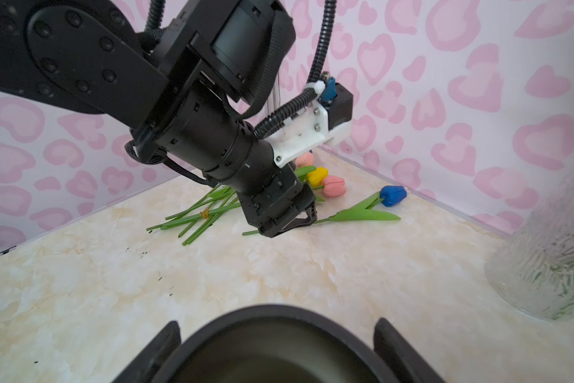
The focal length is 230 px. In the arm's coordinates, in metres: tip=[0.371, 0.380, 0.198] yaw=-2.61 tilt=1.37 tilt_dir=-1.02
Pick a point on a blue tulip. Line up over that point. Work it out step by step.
Blue tulip: pixel (393, 194)
Where the gripper would land: (271, 334)
Error right in the picture ≈ 0.190 m
Error up in the picture ≈ 0.269 m
Picture right, in the arm's axes = (cos(yaw), sin(yaw)) = (cos(-2.61), sin(-2.61)) = (-0.862, -0.507)
Picture up, in the arm's axes = (-sin(yaw), cos(yaw)) = (0.507, -0.862)
Move = error right × picture right + error up × picture up = 0.190 × (-0.862, -0.507) + 0.269 × (0.507, -0.862) = (-0.027, -0.328) m
Goal = tip + move = (0.371, 0.380) + (-0.027, -0.328) = (0.344, 0.052) m
Distance to move = √((-0.027)² + (-0.328)²) = 0.329 m
Already lined up (within 0.02 m)? 0.329 ≥ 0.02, so no
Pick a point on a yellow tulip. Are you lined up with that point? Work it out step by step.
Yellow tulip: pixel (316, 175)
Where the gripper would land: (271, 334)
Error right in the picture ≈ 0.071 m
Error up in the picture ≈ 0.330 m
Picture right, in the arm's axes = (cos(yaw), sin(yaw)) = (cos(-2.61), sin(-2.61)) = (-0.862, -0.507)
Picture up, in the arm's axes = (-sin(yaw), cos(yaw)) = (0.507, -0.862)
Move = error right × picture right + error up × picture up = 0.071 × (-0.862, -0.507) + 0.330 × (0.507, -0.862) = (0.106, -0.320) m
Goal = tip + move = (0.371, 0.380) + (0.106, -0.320) = (0.477, 0.060) m
Distance to move = √(0.106² + (-0.320)²) = 0.337 m
Lined up (within 0.02 m)? 0.337 ≥ 0.02, so no
